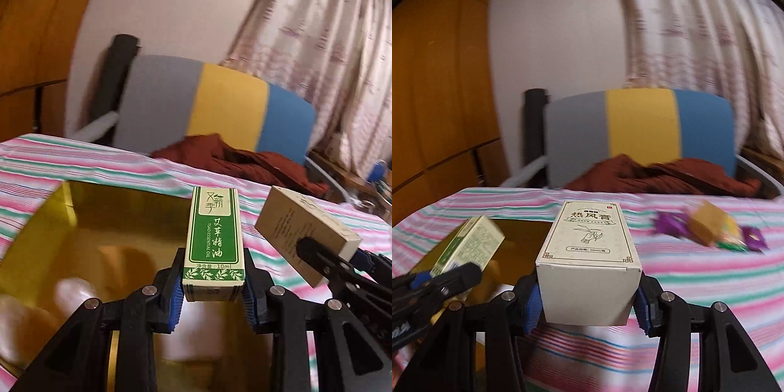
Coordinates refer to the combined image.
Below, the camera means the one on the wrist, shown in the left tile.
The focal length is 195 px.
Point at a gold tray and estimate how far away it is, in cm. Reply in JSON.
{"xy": [68, 227], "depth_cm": 23.0}
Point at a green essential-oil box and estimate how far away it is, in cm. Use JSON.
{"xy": [214, 243], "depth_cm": 11.1}
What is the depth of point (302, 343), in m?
0.046
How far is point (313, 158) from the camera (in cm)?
128.8
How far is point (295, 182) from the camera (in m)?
0.636
